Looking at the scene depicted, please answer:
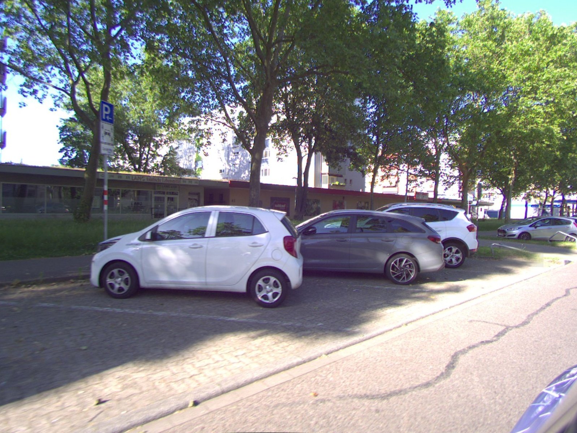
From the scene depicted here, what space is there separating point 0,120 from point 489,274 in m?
35.8

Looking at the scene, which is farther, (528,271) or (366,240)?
(528,271)

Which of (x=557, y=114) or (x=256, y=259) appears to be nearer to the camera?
(x=256, y=259)

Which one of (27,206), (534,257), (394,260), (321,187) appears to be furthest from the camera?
(321,187)

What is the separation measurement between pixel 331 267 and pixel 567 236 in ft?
62.0

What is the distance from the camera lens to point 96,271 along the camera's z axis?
18.2 feet

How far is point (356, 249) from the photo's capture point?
764cm

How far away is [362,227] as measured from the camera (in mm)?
7739

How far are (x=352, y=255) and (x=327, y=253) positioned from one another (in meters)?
0.51

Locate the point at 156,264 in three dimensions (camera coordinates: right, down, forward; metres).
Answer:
(-2.08, 0.72, 5.51)

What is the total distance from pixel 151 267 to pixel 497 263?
9790 mm

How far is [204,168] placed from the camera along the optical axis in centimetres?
6563

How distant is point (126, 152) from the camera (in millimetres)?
44474

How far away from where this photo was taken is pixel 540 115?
25339mm

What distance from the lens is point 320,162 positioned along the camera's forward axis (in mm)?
48076

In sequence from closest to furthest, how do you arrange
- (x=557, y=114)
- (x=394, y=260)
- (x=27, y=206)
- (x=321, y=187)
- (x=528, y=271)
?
1. (x=394, y=260)
2. (x=528, y=271)
3. (x=27, y=206)
4. (x=557, y=114)
5. (x=321, y=187)

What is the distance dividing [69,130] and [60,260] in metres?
53.3

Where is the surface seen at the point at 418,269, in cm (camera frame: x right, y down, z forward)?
(267, 105, 756)

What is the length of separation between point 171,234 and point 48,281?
264 cm

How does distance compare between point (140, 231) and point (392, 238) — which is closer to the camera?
point (140, 231)

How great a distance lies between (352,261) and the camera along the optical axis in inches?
302

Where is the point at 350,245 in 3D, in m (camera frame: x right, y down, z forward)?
(1.30, 0.59, 7.65)

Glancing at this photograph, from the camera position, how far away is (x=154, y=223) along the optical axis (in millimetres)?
5632
